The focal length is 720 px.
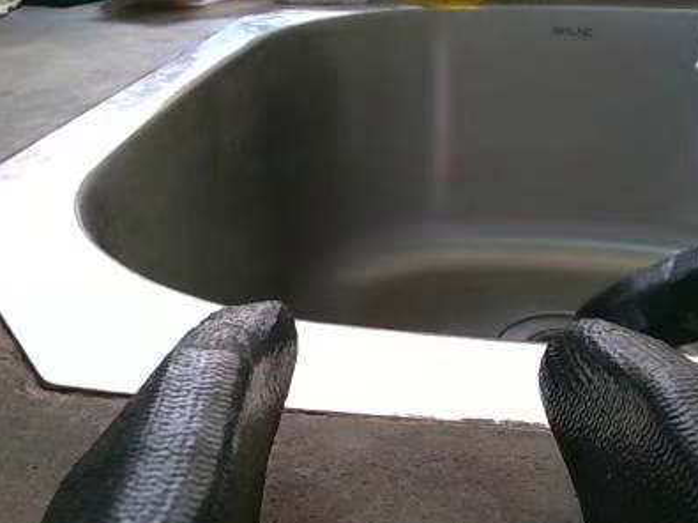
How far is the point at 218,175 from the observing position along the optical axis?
1.118 feet

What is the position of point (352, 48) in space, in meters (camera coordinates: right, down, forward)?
(0.003, -0.143, 0.487)

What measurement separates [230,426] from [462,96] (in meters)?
0.486

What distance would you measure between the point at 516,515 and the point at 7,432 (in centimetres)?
7.9

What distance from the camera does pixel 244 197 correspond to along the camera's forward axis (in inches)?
14.85

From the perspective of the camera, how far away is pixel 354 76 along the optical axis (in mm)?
490

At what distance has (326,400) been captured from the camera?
11.9 cm

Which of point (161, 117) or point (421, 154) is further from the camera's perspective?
point (421, 154)

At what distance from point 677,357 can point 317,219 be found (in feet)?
1.352

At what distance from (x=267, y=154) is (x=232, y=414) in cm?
35.1

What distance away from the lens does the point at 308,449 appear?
108 millimetres

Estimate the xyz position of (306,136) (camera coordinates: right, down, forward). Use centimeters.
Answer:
(-2.7, -7.9, 46.1)

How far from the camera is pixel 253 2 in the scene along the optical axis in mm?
522

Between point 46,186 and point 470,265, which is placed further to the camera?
point 470,265

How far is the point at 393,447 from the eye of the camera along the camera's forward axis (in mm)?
108

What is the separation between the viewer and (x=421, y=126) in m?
0.530

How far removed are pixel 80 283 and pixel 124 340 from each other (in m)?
0.027

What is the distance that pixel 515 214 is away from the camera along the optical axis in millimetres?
563

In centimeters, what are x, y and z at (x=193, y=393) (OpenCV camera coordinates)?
(-1.6, 1.3, 7.4)

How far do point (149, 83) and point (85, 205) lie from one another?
13.1cm

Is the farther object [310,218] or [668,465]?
[310,218]

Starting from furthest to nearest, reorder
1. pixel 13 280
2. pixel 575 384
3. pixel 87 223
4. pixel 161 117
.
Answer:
pixel 161 117, pixel 87 223, pixel 13 280, pixel 575 384

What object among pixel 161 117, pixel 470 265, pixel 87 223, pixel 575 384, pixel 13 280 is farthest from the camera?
pixel 470 265
